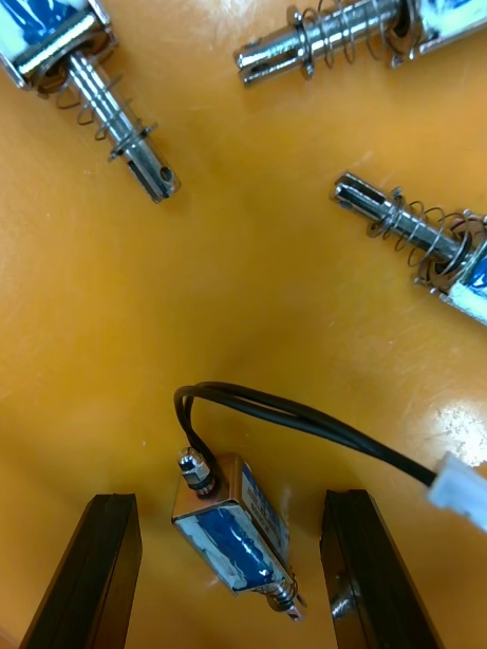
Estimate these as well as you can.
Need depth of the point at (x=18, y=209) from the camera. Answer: 0.075m
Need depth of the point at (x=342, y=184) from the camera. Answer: 0.068m
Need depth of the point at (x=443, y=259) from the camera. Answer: 0.072m
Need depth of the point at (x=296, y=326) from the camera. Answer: 0.086m
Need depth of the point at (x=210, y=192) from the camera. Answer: 0.074m
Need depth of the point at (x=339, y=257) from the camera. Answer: 0.080m
